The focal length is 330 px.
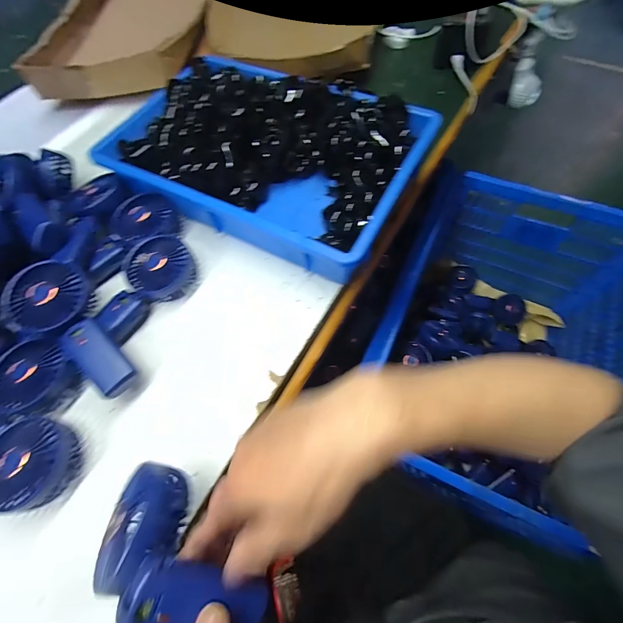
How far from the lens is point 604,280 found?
0.80m

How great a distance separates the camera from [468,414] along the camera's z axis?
20.5cm

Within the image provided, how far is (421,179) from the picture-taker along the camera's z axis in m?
0.54

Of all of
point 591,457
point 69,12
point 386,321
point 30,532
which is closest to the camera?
point 591,457

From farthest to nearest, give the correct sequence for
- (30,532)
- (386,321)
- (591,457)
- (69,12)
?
(69,12) > (386,321) > (30,532) > (591,457)

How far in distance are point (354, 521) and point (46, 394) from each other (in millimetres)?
382

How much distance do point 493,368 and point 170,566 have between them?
25.4 centimetres

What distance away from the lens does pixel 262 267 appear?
469mm

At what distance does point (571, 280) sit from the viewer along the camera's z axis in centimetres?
89.5

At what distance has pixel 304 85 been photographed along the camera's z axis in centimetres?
50.1

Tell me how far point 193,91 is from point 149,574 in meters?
0.61

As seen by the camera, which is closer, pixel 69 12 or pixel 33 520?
pixel 33 520

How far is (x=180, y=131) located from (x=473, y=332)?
84.0cm

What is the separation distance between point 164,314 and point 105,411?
13.1cm

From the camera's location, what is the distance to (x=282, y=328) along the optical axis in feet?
1.42

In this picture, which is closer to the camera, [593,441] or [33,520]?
[593,441]

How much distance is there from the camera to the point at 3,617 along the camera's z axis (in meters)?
0.31

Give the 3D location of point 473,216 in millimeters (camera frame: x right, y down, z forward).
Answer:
(444, -261, 902)

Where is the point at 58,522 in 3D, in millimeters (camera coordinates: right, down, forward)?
(-256, 213, 337)

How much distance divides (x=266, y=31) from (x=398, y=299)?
0.70 metres

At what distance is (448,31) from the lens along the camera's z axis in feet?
2.10

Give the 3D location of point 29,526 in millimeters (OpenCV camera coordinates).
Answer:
(-283, 216, 336)

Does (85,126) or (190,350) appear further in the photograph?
(85,126)
